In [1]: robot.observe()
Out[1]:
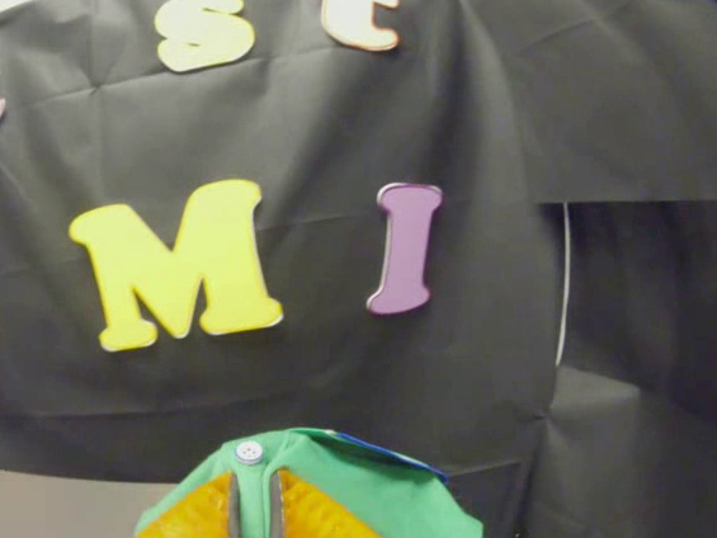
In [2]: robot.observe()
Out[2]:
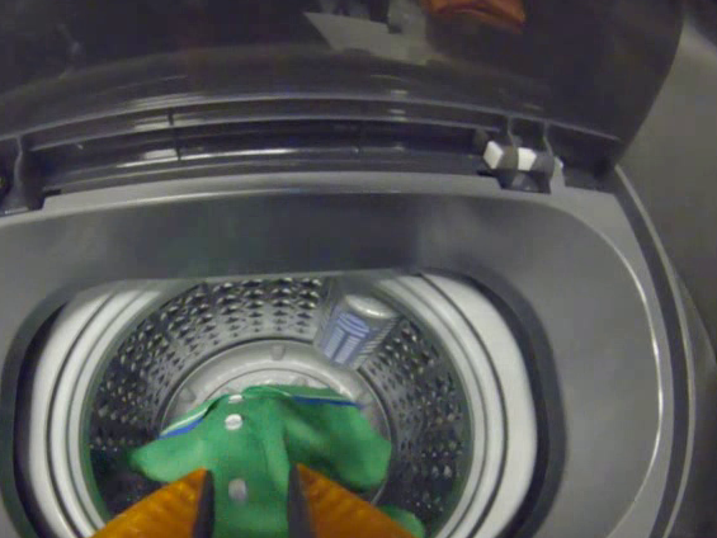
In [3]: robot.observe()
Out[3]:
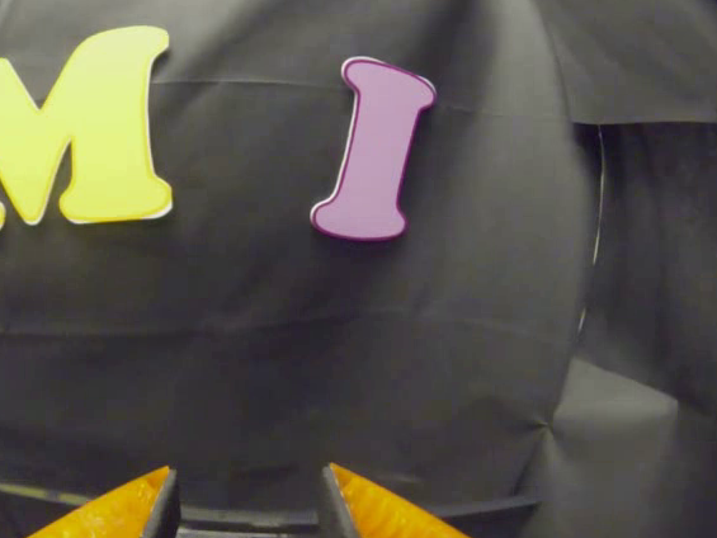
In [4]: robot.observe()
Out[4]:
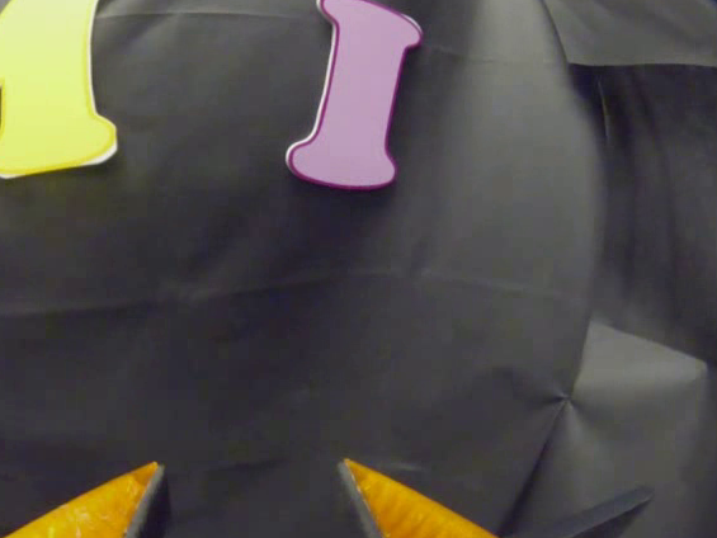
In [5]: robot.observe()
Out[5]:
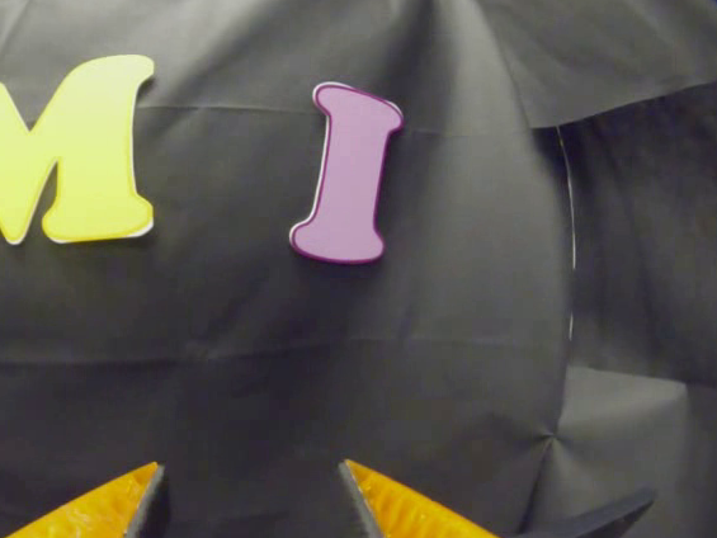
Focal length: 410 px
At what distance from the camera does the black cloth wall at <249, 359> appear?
51.1cm.

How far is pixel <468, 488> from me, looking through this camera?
53.9cm.

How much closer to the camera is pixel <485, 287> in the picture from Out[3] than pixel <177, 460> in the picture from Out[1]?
12.8cm.

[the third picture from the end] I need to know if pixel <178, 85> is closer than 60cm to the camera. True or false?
True.

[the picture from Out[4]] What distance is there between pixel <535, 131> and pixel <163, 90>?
45.5cm.

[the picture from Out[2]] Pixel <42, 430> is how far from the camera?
14.8cm.

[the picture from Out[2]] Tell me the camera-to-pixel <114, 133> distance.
14.0cm.

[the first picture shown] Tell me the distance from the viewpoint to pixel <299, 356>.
76.8cm.

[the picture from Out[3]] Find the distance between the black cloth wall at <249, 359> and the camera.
55.5cm.

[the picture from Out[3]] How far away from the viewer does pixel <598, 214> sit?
56.3cm.

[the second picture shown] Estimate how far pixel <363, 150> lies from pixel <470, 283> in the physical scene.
10.7cm.

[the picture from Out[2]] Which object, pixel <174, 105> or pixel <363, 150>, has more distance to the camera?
Pixel <363, 150>.

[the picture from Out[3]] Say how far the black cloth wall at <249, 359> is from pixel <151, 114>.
40.9cm.

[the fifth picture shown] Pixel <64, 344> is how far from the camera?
42.2cm.

